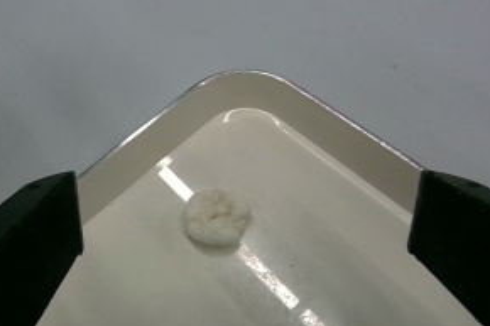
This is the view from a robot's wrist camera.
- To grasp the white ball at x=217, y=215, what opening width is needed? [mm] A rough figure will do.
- 23 millimetres
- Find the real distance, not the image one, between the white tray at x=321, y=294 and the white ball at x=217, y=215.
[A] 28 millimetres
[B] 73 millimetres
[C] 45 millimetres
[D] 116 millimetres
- [C] 45 millimetres
